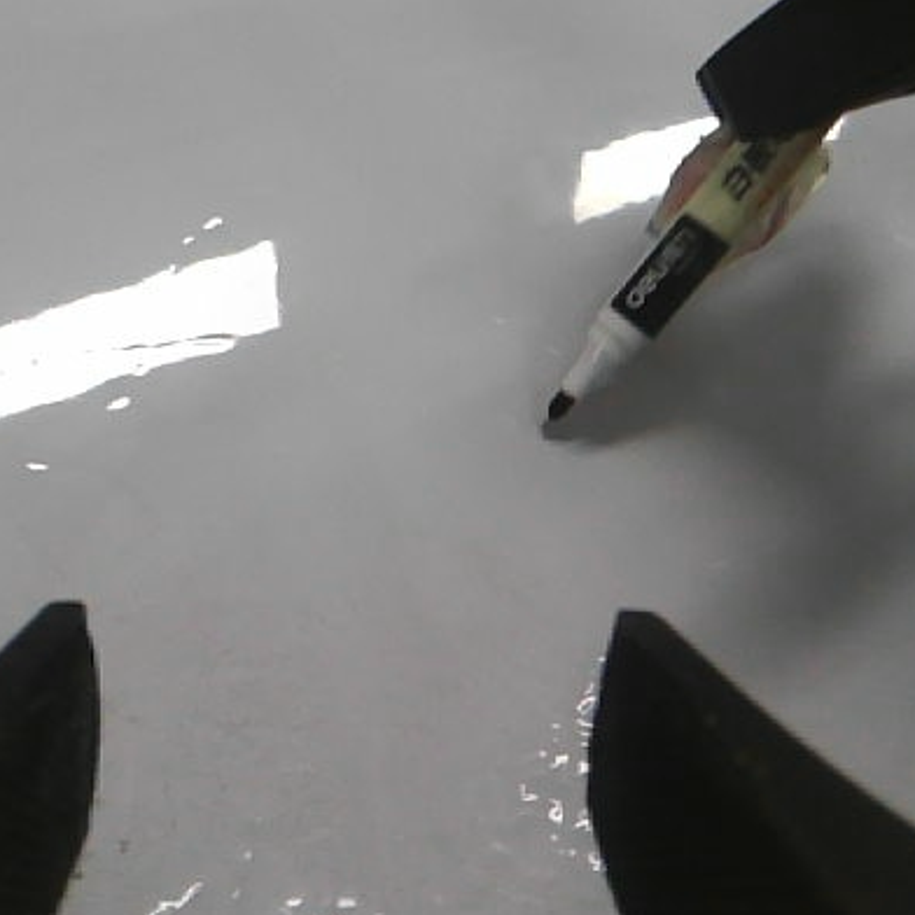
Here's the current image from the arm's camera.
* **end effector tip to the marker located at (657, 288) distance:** 18.5 cm
